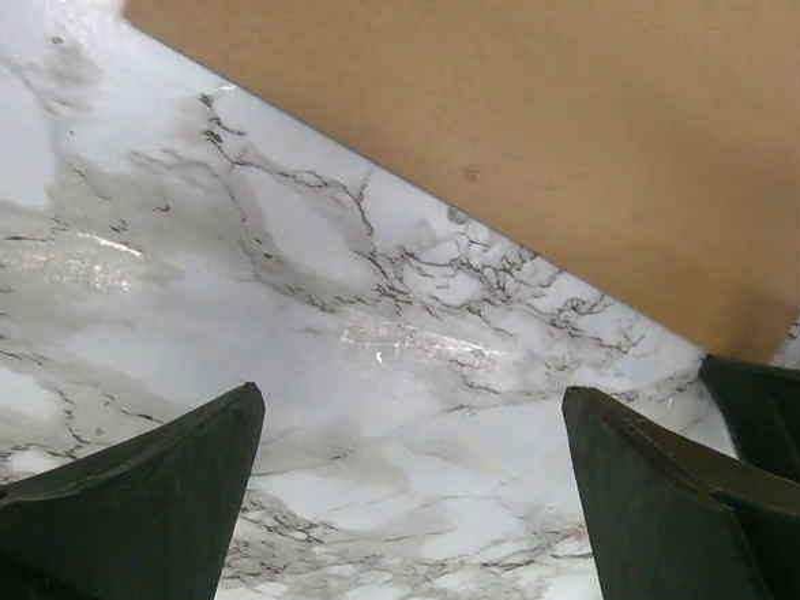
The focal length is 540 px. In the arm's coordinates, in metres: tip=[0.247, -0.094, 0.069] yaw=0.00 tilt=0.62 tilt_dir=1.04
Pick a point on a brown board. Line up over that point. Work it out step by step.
Brown board: at (673, 149)
Spot straight below the gripper: (369, 334)
Gap right in the picture ≈ 0.126 m
Gap up in the picture ≈ 0.066 m
Picture right, in the arm's axes = (cos(yaw), sin(yaw)) = (cos(0.00), sin(0.00)) = (1.000, 0.000)
Picture up, in the arm's axes = (-sin(yaw), cos(yaw)) = (0.000, 1.000)
Move = gap right * picture right + gap up * picture up = 0.126 * (1.000, 0.000) + 0.066 * (0.000, 1.000) = (0.126, 0.066) m
Goal = tip + move = (0.247, -0.094) + (0.126, 0.066) = (0.373, -0.028) m
Distance to move = sqrt(0.126^2 + 0.066^2) = 0.142 m
Lined up already (within 0.02 m)? 0.142 >= 0.02, so no
